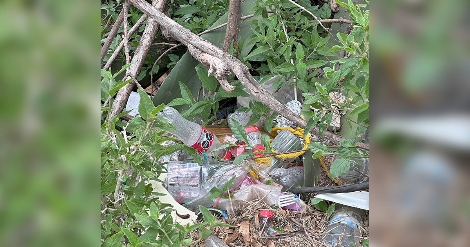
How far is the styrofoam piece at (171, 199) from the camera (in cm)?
293.0
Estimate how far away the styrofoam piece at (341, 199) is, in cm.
289.1
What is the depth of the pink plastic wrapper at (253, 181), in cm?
294.2
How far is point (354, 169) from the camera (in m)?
2.980
